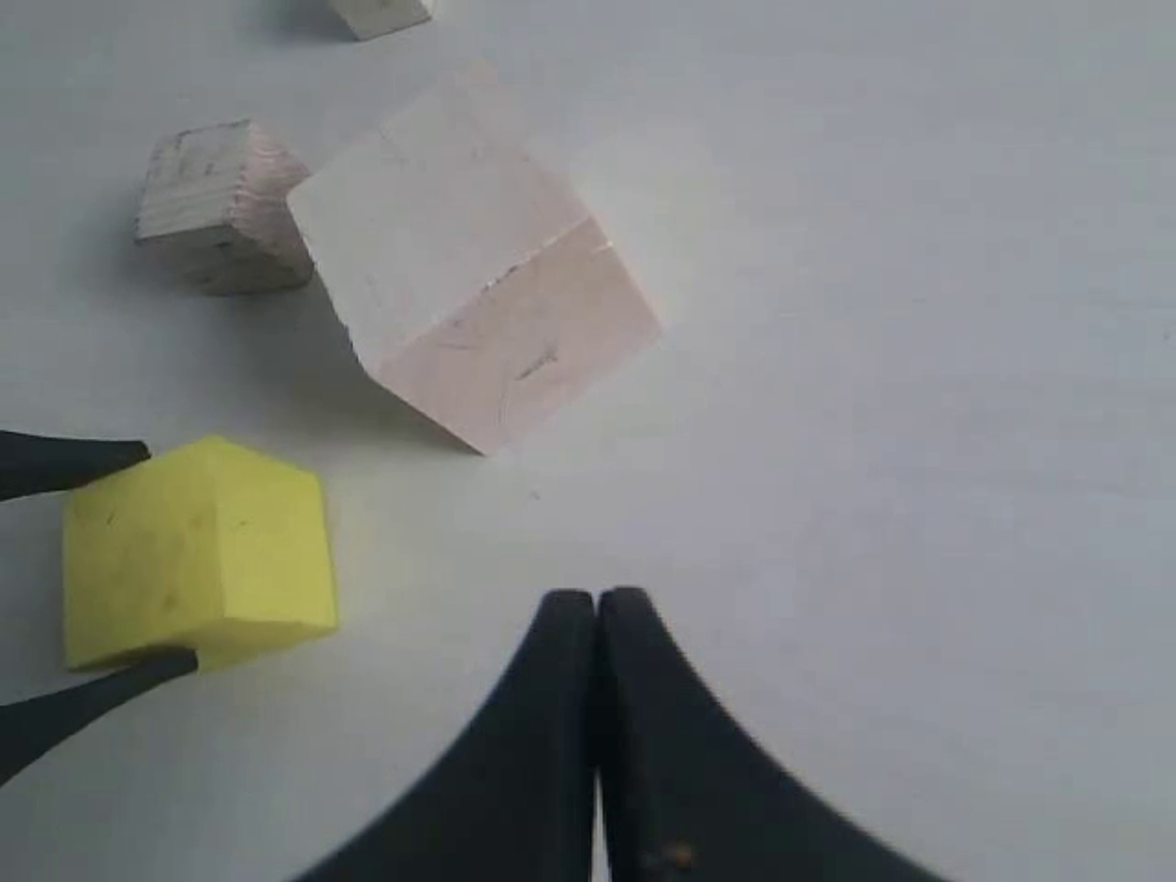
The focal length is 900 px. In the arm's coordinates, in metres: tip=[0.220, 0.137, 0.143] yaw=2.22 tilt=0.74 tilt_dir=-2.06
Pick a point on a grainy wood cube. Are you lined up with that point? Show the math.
Grainy wood cube: pixel (214, 215)
Spot straight below the gripper: (779, 679)
Offset right in the picture ~ -0.185 m
Offset up in the picture ~ 0.158 m
Picture right, in the arm's axes = (cos(yaw), sin(yaw)) = (cos(2.22), sin(2.22)) = (-0.605, 0.797)
Picture up, in the arm's axes = (-sin(yaw), cos(yaw)) = (-0.797, -0.605)
Move = offset right * picture right + offset up * picture up = -0.185 * (-0.605, 0.797) + 0.158 * (-0.797, -0.605) = (-0.014, -0.243) m
Target = tip + move = (0.220, 0.137) + (-0.014, -0.243) = (0.206, -0.106) m
Distance to move = sqrt((-0.014)**2 + (-0.243)**2) = 0.243 m
Lined up (within 0.02 m)? 0.243 >= 0.02, so no
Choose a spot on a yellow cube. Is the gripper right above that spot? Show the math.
Yellow cube: pixel (197, 550)
Spot straight below the gripper: (779, 679)
Offset right in the picture ~ -0.158 m
Offset up in the picture ~ 0.035 m
Picture right, in the arm's axes = (cos(yaw), sin(yaw)) = (cos(2.22), sin(2.22)) = (-0.605, 0.797)
Picture up, in the arm's axes = (-sin(yaw), cos(yaw)) = (-0.797, -0.605)
Move = offset right * picture right + offset up * picture up = -0.158 * (-0.605, 0.797) + 0.035 * (-0.797, -0.605) = (0.068, -0.147) m
Target = tip + move = (0.220, 0.137) + (0.068, -0.147) = (0.288, -0.010) m
Distance to move = sqrt(0.068**2 + (-0.147)**2) = 0.162 m
Lined up (within 0.02 m)? 0.162 >= 0.02, so no
